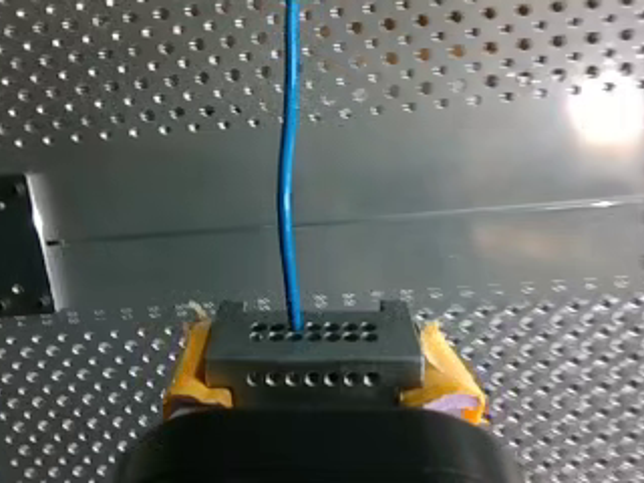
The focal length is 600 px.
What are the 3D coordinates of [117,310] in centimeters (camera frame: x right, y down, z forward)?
(-14.7, 5.0, 43.1)

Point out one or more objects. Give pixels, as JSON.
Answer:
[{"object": "blue cable", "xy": [286, 202]}]

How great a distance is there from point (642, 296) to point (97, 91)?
0.385 metres

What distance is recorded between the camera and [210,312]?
0.428 meters

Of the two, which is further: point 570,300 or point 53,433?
point 53,433

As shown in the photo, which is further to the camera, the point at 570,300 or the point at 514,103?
the point at 570,300

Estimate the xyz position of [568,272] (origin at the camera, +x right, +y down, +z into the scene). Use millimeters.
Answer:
(164, 21, 409)

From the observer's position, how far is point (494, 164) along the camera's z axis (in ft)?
1.295

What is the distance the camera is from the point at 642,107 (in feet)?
1.256

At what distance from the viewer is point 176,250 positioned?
0.419m

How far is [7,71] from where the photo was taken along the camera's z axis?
0.395 meters

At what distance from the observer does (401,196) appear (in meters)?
0.402

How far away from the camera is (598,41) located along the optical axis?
1.231 feet

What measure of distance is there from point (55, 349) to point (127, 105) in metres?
0.189

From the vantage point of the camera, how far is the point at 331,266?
1.365ft

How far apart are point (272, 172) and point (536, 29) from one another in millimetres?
183

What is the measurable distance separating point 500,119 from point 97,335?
31.5 cm

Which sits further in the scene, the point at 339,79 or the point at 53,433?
the point at 53,433
